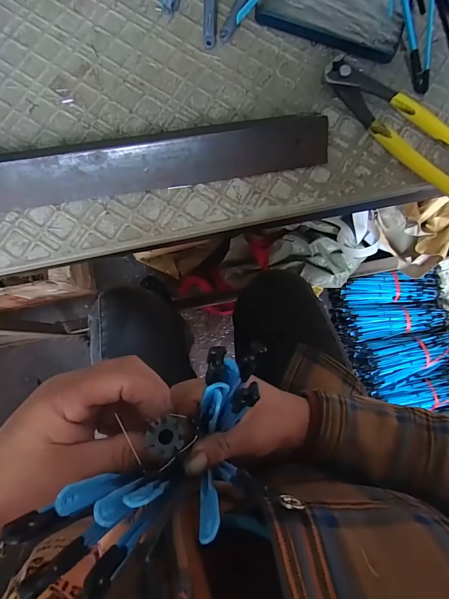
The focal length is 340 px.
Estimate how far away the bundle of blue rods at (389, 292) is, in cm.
101.1
